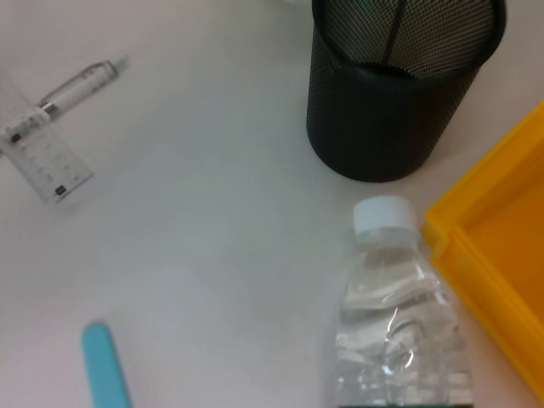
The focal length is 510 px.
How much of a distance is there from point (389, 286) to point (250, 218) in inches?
3.47

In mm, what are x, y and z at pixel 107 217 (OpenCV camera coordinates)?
(-98, 7, 297)

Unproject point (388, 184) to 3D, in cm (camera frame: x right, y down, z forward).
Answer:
(6.5, -1.2, 30.3)

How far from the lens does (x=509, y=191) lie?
0.877 feet

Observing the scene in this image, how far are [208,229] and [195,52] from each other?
4.85 inches

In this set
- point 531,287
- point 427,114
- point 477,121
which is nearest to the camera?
point 427,114

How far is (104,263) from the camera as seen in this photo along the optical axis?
0.287 meters

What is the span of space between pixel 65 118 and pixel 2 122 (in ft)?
0.125

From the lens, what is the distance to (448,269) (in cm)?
24.9

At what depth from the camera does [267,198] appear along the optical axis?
0.985 feet

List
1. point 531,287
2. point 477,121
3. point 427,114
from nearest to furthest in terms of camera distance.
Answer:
point 427,114 → point 531,287 → point 477,121

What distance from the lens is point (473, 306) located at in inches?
10.01

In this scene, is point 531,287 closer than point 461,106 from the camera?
Yes

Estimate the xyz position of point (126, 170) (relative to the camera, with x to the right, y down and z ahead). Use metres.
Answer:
(-0.090, -0.021, 0.308)

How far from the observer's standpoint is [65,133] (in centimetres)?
31.8

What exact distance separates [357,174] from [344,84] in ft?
0.249

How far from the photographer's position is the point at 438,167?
30.6cm

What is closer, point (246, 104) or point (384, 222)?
point (384, 222)

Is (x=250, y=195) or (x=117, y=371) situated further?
(x=250, y=195)

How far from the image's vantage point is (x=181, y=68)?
334 mm

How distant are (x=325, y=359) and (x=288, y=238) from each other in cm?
6.8

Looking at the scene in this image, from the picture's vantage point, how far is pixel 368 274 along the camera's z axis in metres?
0.264

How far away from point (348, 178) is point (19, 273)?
0.192 meters
